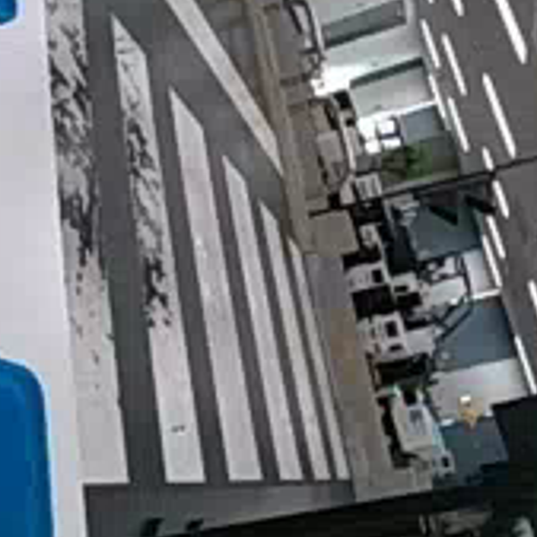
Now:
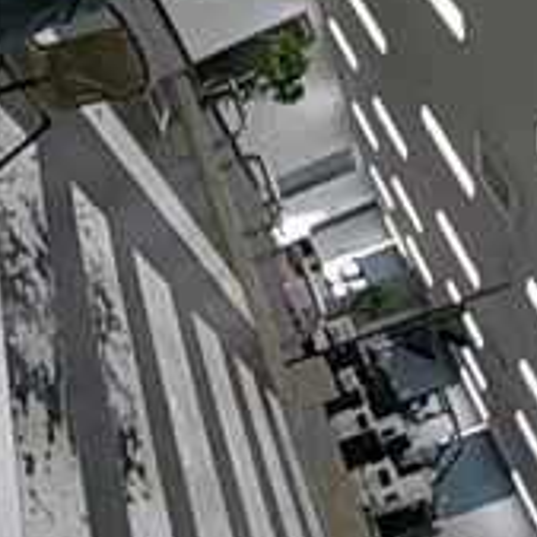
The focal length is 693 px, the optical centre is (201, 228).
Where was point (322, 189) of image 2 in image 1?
[368, 41]
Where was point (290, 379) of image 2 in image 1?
[312, 229]
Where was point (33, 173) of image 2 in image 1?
[74, 2]
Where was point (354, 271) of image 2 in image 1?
[389, 129]
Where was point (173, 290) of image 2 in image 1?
[206, 133]
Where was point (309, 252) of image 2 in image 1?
[346, 106]
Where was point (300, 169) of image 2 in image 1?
[348, 18]
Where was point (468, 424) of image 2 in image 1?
[481, 288]
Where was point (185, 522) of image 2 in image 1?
[200, 348]
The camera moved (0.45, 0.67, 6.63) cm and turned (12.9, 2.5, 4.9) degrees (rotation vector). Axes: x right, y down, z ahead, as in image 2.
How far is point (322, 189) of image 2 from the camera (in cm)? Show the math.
In image 1: (368, 41)
Lens distortion: small
With the camera's turn undone = (368, 41) rotated by (-12.9, -2.5, -4.9) degrees = (322, 191)
Parallax in y = 191 - 189 = 2 px, too small to triangulate
Depth: about 871.4 cm
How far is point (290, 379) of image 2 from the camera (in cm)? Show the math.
In image 1: (312, 229)
Lens distortion: small
With the camera's turn undone = (312, 229) rotated by (-12.9, -2.5, -4.9) degrees = (290, 379)
Parallax in x = 290 - 290 = 0 px, too small to triangulate
Depth: about 717.9 cm
